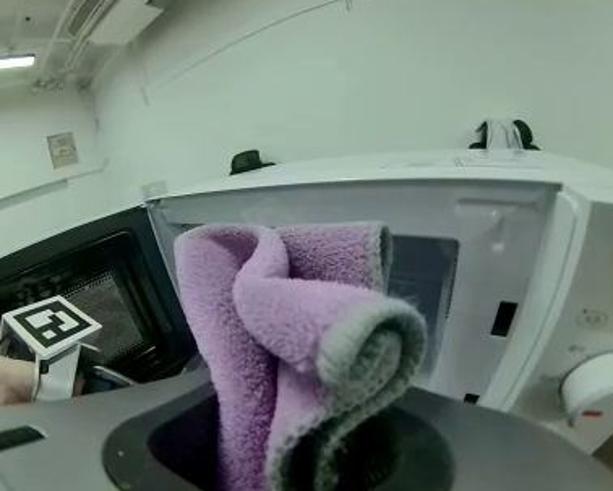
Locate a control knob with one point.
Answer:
(599, 391)

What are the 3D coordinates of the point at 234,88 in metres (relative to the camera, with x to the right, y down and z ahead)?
(-0.642, -1.454, 1.969)

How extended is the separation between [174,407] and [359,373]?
0.056 meters

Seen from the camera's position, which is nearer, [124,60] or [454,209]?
[454,209]

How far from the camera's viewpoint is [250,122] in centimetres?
202.7

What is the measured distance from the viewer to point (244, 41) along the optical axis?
1.758 metres

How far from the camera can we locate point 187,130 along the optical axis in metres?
2.354

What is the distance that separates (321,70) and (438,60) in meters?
0.830

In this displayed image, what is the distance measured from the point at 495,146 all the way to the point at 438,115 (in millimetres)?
420

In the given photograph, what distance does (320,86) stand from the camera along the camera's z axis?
5.530ft

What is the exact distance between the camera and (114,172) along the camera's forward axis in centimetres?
330.8

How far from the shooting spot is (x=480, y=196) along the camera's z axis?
100 millimetres

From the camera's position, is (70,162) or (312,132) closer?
(312,132)

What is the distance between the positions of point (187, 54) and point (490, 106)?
2.767m

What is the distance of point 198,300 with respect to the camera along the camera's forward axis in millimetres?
92

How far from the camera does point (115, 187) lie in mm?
3432

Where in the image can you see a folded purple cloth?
[282, 352]

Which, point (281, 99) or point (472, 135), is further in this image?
point (281, 99)

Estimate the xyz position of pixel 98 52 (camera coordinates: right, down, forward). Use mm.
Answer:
(-2987, -2881, 2296)
